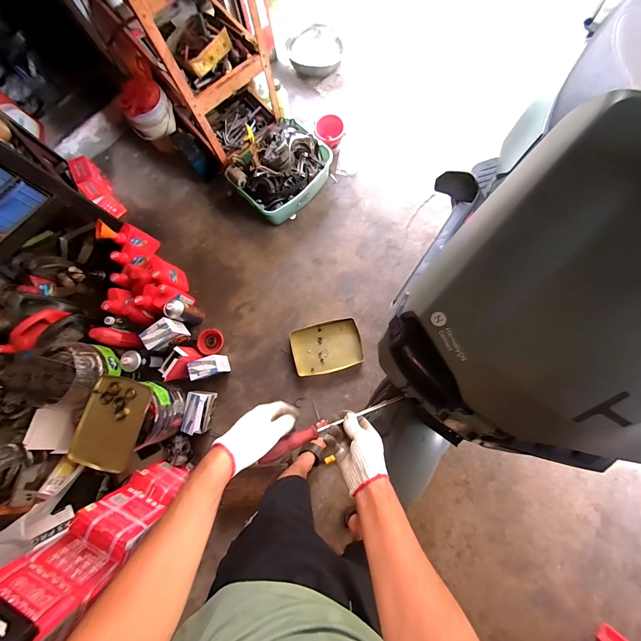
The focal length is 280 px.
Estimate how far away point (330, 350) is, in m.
1.254
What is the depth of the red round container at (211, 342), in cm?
128.4
